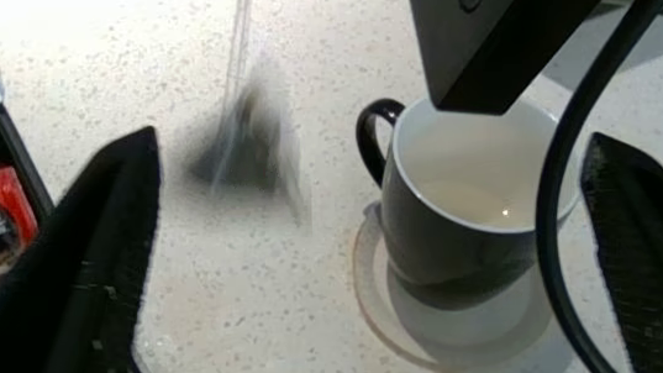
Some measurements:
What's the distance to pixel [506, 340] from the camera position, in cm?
Roughly 43.2 centimetres.
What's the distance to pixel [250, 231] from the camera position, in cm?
Roughly 45.8 centimetres.
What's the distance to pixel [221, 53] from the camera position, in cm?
Roughly 53.6 centimetres.
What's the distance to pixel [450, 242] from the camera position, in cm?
Roughly 37.6 centimetres.
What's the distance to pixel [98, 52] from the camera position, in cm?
Roughly 52.9 centimetres.
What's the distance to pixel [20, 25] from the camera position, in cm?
Roughly 53.9 centimetres.
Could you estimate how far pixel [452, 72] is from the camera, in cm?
15.8 centimetres.
